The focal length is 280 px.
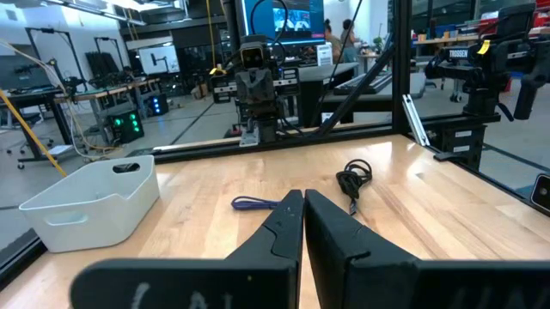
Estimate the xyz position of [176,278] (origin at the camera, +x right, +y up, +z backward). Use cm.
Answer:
(-1.3, -1.5, -3.5)

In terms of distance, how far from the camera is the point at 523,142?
9.077 feet

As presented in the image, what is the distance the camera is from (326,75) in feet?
3.588

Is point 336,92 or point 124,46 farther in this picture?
point 124,46

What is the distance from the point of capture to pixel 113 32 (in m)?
5.162

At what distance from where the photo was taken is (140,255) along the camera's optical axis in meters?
0.396

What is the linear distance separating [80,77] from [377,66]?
5225 millimetres

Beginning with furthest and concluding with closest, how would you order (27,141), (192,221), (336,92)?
(27,141)
(336,92)
(192,221)

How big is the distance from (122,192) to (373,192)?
1.627 feet

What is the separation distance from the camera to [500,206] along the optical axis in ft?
1.320

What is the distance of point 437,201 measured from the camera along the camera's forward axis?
433 millimetres

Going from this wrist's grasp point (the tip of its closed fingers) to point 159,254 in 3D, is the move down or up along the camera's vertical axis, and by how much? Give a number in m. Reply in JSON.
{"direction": "down", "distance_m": 0.119}

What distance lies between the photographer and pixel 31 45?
12.669 feet

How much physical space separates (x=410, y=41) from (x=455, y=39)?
4981mm

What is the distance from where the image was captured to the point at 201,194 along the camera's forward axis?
0.556 meters

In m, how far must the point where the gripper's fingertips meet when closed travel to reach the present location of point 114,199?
0.386

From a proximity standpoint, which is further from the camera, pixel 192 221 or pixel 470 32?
pixel 470 32

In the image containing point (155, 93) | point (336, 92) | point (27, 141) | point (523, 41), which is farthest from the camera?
point (155, 93)

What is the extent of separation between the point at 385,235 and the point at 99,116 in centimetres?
485.4

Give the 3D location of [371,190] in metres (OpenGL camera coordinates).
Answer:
(0.167, -0.058, -0.494)

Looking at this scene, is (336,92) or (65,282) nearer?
(65,282)

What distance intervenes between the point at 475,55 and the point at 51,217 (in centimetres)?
96.5

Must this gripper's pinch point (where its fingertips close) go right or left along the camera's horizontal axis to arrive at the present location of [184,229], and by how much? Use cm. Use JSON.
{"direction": "left", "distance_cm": 15.9}

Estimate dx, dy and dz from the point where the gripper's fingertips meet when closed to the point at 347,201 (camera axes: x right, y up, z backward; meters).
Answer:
(0.108, -0.055, -0.359)

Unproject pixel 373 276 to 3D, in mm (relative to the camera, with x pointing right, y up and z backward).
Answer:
(16, -20, -47)

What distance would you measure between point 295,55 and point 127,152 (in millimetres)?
3324

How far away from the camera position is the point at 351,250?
2.40 inches
